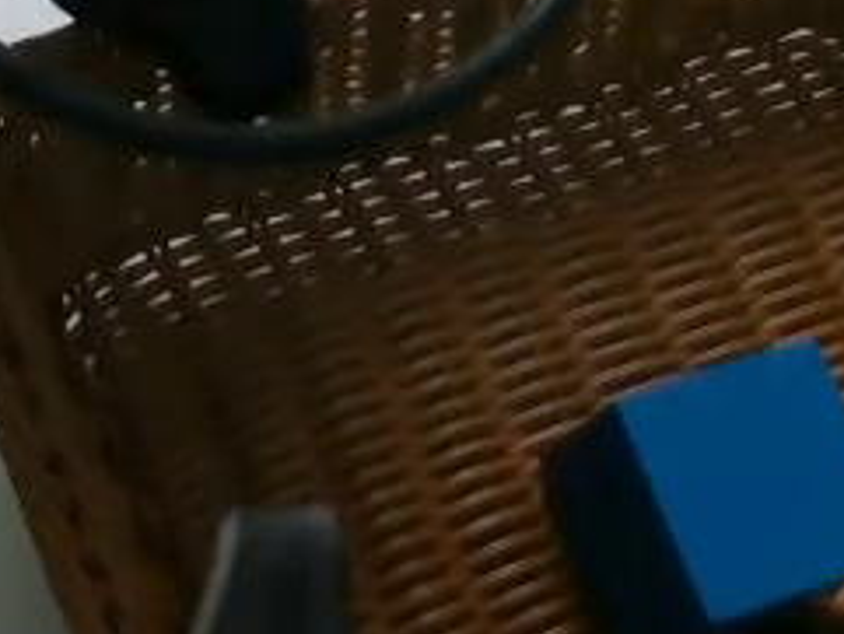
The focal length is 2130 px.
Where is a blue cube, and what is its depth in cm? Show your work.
Position in the image: (726, 506)
Edge pixels: (661, 384), (775, 624)
Apparent span = √((775 - 661)² + (624 - 384)²) = 266 px
True span ≈ 5.3 cm
Distance = focal length × true span / apparent span = 2130 × 5.3 / 266 = 42.4 cm
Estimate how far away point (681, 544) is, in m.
0.436
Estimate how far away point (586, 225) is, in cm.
54.1
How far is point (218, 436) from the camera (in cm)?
49.6
